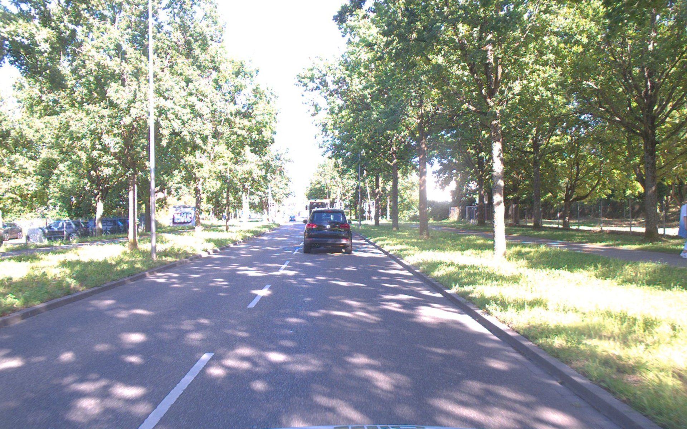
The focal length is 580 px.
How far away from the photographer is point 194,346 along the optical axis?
6.64 m

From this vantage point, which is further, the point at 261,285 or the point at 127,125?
the point at 127,125

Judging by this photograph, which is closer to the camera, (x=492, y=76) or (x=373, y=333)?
(x=373, y=333)

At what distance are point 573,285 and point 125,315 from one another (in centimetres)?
789

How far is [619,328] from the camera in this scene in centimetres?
663

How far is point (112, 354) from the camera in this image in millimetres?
6356

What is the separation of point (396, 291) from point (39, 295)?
21.2 ft

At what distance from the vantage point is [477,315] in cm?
872

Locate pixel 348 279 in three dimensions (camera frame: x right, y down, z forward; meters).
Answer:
(-0.02, 1.50, 13.22)

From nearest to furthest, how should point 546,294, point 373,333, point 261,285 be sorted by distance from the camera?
1. point 373,333
2. point 546,294
3. point 261,285

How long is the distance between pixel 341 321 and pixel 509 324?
2.26 m

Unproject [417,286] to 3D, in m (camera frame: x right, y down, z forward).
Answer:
(1.46, 1.53, 12.38)

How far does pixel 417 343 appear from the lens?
6848 mm

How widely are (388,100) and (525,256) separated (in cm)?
1196

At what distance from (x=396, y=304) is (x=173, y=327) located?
12.0ft

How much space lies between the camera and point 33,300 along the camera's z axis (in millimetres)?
9848

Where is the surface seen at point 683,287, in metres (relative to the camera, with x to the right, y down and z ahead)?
(5.83, 1.27, 10.05)

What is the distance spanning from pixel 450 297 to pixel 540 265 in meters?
5.10

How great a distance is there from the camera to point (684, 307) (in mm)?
8368

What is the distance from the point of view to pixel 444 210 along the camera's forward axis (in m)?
70.2

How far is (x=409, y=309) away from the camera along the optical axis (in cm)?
918

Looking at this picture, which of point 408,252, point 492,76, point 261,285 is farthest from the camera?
point 408,252

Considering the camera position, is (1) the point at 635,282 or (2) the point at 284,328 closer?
(2) the point at 284,328
